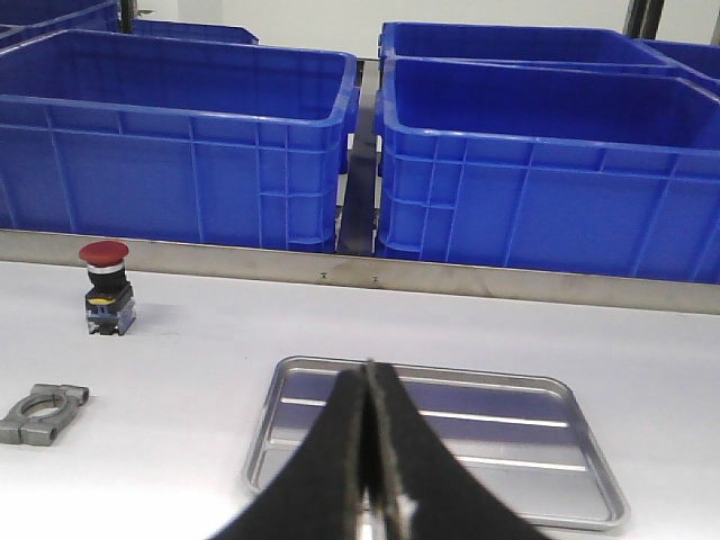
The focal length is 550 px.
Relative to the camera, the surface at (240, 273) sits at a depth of 61 cm.
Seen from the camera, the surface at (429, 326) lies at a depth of 54 cm.
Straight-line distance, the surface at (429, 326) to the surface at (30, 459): 34 cm.
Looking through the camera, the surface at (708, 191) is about 55 cm away.
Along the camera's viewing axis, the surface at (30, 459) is 35 cm out.
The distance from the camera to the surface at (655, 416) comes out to 44 cm.
